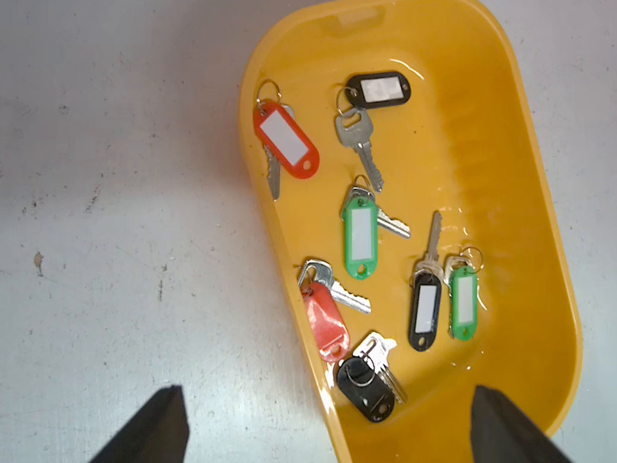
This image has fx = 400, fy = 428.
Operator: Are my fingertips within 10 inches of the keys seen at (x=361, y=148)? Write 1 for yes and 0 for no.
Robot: 1
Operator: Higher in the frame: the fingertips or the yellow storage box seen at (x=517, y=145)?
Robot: The yellow storage box seen at (x=517, y=145) is higher in the frame.
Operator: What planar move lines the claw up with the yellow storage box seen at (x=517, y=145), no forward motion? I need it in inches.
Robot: The end effector points straight at the yellow storage box seen at (x=517, y=145) after shifting 4.5 inches to the right and 0.1 inches up.
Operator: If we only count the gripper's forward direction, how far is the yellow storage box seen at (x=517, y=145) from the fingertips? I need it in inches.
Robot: The forward offset of the yellow storage box seen at (x=517, y=145) from the gripper's fingertips along the approach axis is 6.3 inches.
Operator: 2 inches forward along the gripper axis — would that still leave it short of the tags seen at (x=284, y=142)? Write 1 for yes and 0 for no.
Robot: 1
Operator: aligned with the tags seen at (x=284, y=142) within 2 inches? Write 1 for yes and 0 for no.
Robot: 1
